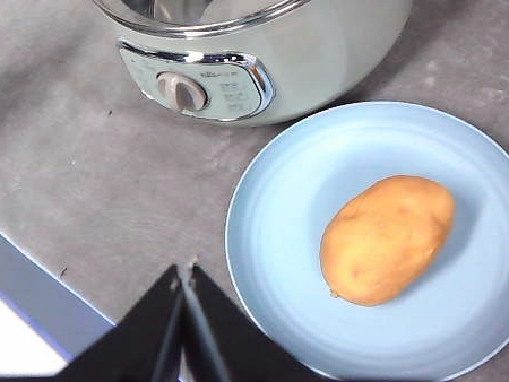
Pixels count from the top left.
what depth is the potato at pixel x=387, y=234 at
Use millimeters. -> 304 millimeters.
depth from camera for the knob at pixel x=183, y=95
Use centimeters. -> 37 centimeters.
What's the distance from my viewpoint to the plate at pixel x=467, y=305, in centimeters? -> 32 centimeters.
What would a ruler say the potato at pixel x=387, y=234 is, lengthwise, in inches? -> 4 inches.
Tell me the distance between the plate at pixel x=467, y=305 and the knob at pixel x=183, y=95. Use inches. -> 9 inches.
